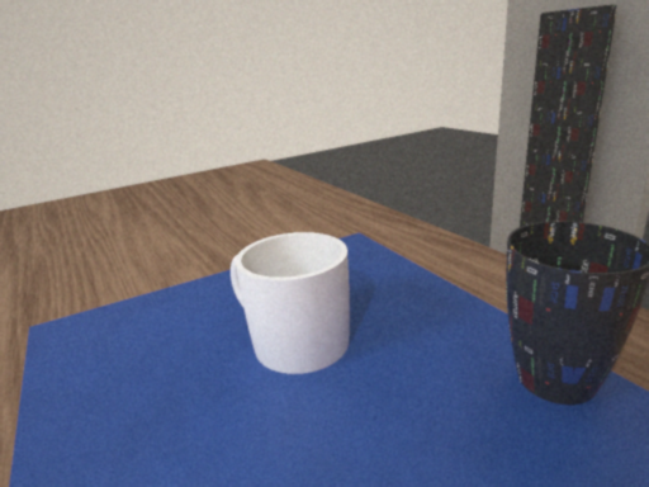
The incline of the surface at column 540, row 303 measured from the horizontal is 86°.
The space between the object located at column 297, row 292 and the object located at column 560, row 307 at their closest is 12.8 centimeters.
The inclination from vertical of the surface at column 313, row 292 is 0°.
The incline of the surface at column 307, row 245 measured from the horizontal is 90°.
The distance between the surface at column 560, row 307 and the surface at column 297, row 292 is 18.8 centimeters.
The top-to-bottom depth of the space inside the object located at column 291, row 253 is 8.6 centimeters.
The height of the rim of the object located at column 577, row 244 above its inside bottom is 11.2 centimeters.
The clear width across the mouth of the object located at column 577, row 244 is 8.8 centimeters.
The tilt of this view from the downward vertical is 67°.
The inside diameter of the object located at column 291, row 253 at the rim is 8.9 centimeters.
